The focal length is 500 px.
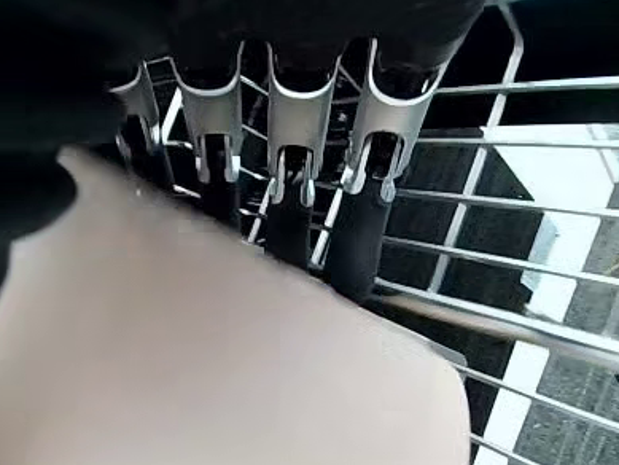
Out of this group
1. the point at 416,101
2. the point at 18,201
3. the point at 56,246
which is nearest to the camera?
the point at 18,201

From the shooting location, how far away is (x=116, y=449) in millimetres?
78

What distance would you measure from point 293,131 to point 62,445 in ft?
0.27

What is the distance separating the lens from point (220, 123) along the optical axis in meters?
0.12

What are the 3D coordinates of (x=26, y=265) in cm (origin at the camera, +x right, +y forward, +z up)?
(-4.5, 7.6, -0.5)

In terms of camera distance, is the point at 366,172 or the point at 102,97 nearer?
the point at 102,97

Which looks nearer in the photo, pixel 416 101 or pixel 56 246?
pixel 56 246

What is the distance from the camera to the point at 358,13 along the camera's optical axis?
0.255 ft

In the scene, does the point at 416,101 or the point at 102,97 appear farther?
the point at 416,101

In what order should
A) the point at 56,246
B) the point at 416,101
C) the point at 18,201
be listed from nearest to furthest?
the point at 18,201, the point at 56,246, the point at 416,101

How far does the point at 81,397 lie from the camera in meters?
0.08

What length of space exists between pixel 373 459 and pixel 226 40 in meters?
0.09

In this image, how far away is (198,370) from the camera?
88 millimetres

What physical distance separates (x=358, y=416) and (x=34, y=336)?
64 millimetres

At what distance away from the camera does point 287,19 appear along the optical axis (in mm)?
78

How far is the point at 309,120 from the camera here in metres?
0.12

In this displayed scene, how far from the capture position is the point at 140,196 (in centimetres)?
8.9

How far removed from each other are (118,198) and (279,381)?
0.149ft

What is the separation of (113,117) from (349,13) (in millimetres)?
39

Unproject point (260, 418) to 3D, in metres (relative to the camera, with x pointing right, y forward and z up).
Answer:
(-0.009, 0.091, -0.035)

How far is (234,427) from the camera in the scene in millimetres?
89

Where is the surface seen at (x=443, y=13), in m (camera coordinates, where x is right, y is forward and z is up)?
(0.020, 0.080, 0.033)
